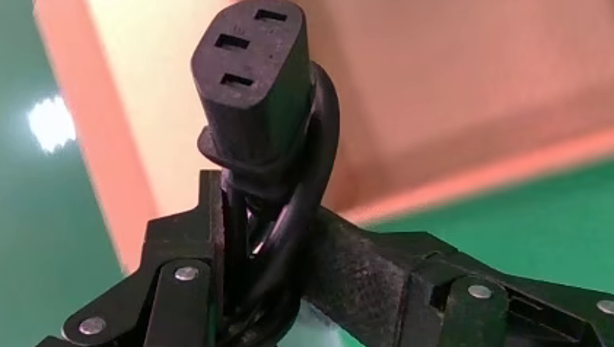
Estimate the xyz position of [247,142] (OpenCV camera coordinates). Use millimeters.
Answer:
(-13, -7, 132)

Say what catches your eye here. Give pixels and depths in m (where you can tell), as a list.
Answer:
- box [449, 8]: 0.384 m
- coiled power cord [254, 73]

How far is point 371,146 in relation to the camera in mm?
421

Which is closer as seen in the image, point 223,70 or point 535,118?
point 223,70

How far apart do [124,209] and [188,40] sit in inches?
6.34

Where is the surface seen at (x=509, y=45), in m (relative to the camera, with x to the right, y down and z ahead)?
(0.110, -0.071, 0.376)

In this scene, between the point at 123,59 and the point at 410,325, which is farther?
the point at 123,59

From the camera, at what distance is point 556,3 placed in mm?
364

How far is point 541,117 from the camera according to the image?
0.378 meters

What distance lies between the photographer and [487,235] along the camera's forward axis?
40.2 centimetres

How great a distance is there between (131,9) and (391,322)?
1.300 feet

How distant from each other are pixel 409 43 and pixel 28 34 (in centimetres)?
33.9

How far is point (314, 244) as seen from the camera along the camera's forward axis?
0.498 feet

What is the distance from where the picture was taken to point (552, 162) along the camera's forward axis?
0.354 meters

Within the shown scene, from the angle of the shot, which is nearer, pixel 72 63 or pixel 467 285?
pixel 467 285

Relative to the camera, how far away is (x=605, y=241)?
37.7cm

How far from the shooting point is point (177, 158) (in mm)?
483
